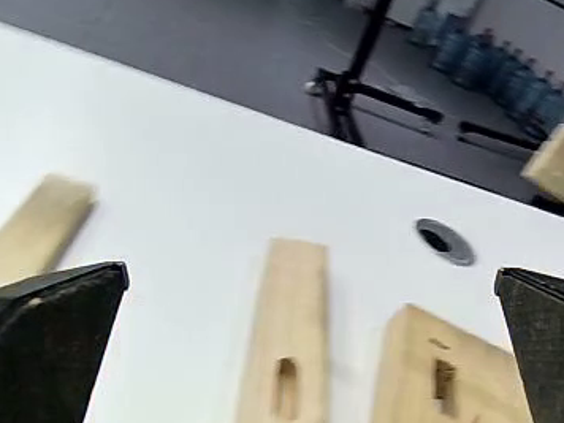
Prompt: Give me the depth of the spot at (303, 316). [metres] Tell me briefly.
Response: The depth at the spot at (303, 316) is 0.256 m.

Prompt: Give me the depth of the spot at (81, 178). [metres] Tell me briefly.
Response: The depth at the spot at (81, 178) is 0.320 m.

Prompt: Give me the depth of the spot at (503, 415). [metres] Tell me briefly.
Response: The depth at the spot at (503, 415) is 0.239 m.

Prompt: Give me the depth of the spot at (434, 228). [metres] Tell me briefly.
Response: The depth at the spot at (434, 228) is 0.444 m.

Prompt: Give me the depth of the spot at (463, 282). [metres] Tell me briefly.
Response: The depth at the spot at (463, 282) is 0.384 m.

Prompt: Give me the depth of the spot at (7, 390). [metres] Tell me briefly.
Response: The depth at the spot at (7, 390) is 0.064 m.

